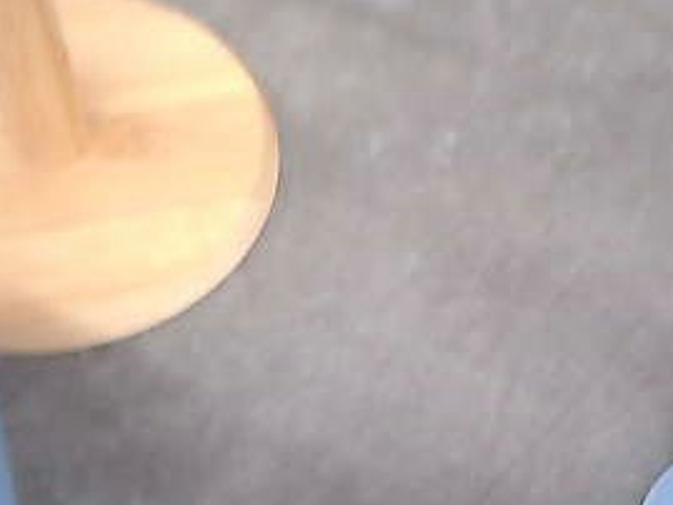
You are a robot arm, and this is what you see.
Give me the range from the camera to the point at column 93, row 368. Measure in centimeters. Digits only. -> 35.3
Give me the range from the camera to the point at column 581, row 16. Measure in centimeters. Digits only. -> 45.0
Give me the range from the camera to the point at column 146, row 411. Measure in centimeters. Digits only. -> 34.5
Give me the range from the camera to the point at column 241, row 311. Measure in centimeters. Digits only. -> 36.7
